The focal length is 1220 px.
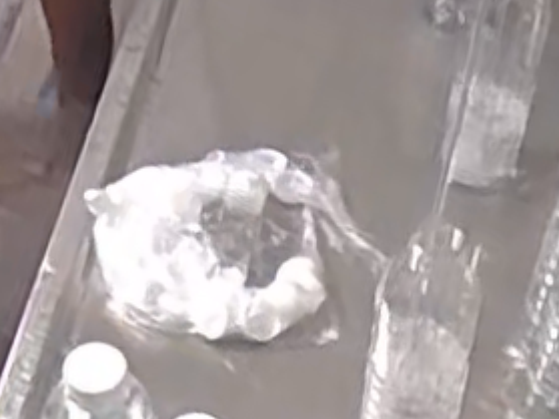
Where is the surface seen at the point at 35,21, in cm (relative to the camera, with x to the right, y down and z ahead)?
(-36.5, -28.1, 182.6)

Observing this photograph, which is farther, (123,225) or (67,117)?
(67,117)

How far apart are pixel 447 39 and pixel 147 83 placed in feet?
0.866

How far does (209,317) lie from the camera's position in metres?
0.859

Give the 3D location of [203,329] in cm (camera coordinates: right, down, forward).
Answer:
(-5.4, 8.5, 85.9)

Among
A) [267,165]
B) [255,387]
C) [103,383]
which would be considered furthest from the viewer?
[267,165]

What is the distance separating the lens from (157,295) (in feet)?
2.843

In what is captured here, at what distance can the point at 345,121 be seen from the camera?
3.616ft

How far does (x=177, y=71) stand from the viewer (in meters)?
1.206

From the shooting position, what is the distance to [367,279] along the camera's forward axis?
90.4 centimetres

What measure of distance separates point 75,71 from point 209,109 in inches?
12.44

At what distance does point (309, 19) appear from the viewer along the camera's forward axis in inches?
46.14

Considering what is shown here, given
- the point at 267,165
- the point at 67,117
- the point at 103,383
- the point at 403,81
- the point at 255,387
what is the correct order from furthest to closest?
the point at 67,117 → the point at 403,81 → the point at 267,165 → the point at 255,387 → the point at 103,383

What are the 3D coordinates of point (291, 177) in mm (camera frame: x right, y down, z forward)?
(9, -25, 958)

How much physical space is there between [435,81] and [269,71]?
18.0 cm

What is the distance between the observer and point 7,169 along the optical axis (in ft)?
4.927

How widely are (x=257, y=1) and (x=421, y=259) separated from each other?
0.592 metres

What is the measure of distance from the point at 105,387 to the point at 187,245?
303 mm

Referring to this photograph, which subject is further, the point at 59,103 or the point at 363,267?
the point at 59,103

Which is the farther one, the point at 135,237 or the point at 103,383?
the point at 135,237

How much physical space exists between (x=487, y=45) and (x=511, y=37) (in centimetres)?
3.0

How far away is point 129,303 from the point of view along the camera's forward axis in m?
0.874

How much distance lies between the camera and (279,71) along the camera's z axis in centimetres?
117.0
